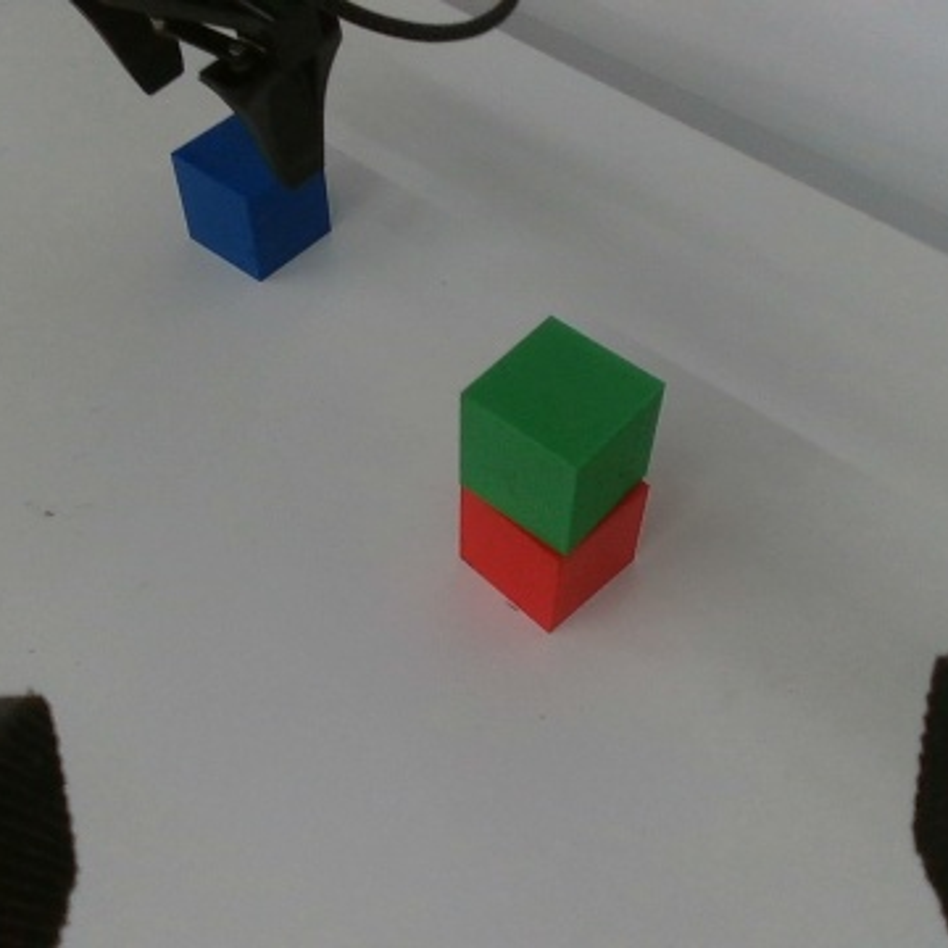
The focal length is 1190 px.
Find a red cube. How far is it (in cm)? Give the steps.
Location: (554, 559)
Endpoints: (465, 560), (633, 555)
Size in the image = sqrt((633 - 465)**2 + (560 - 555)**2) = 168 px
Actual size ~ 6.4 cm
Distance = focal length * actual size / size in the image = 1190 * 6.4 / 168 = 45.3 cm
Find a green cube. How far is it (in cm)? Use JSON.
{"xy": [562, 427], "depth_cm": 38.2}
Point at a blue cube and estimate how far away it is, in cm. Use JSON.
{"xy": [246, 201], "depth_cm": 53.2}
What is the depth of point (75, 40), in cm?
67.2
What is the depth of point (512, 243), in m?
0.580
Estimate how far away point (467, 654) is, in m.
0.442
